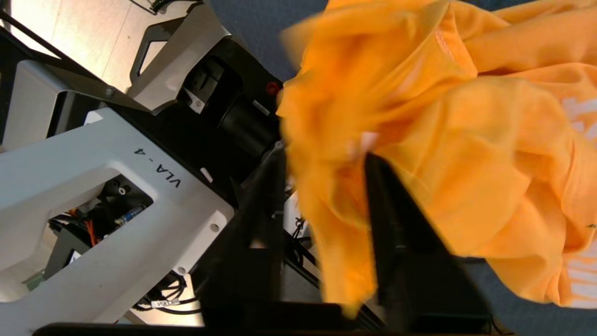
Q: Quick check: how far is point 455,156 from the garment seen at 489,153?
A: 1.3cm.
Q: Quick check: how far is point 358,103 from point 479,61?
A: 6.9cm.
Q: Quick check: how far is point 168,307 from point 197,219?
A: 21.6cm.
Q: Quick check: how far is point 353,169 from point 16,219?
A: 27.4cm.
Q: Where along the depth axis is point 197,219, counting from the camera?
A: 31.9cm.
